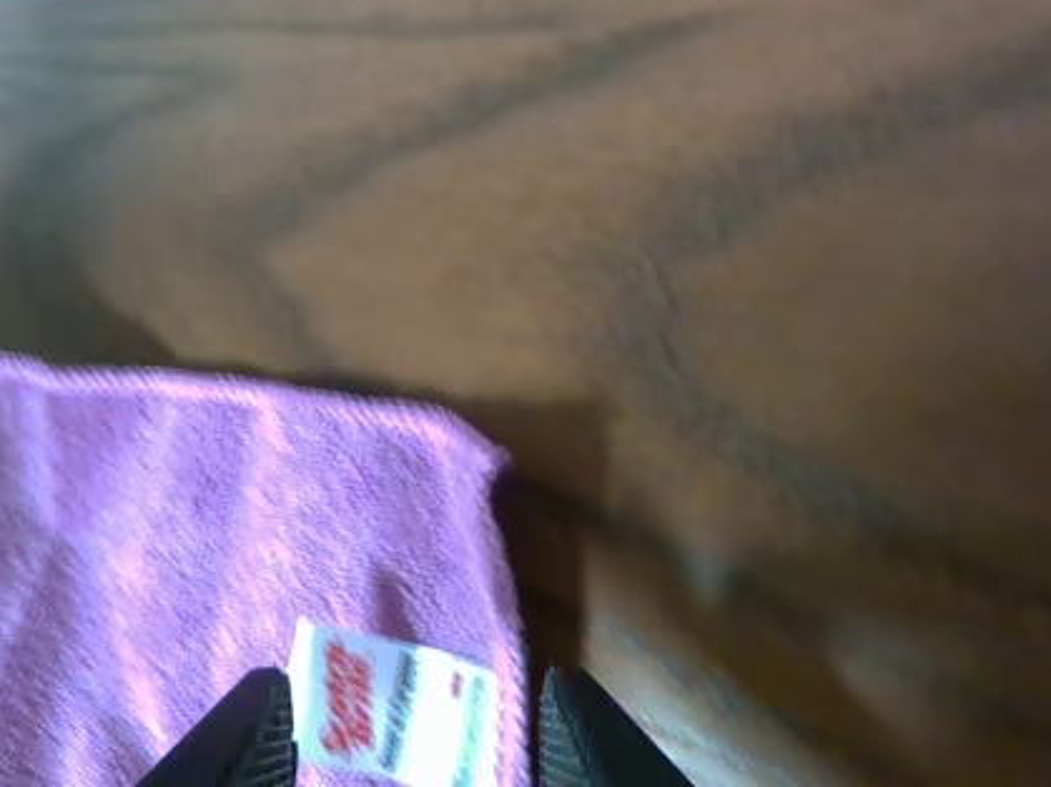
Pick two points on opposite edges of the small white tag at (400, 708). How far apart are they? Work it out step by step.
Actual span ≈ 2.3 cm
Endpoints: (378, 775), (422, 646)
Apparent span = sqrt((422 - 378)^2 + (775 - 646)^2) = 136 px
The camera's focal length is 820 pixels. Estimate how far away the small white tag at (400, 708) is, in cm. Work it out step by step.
Distance from the camera = focal length * actual span / apparent span = 820 * 2.3 / 136 = 13.9 cm
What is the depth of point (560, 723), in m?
0.083
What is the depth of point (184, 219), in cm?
19.0
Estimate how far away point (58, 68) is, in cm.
23.7
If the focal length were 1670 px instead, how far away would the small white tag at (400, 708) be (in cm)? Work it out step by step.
Distance from the camera = focal length * actual span / apparent span = 1670 * 2.3 / 136 = 28.2 cm
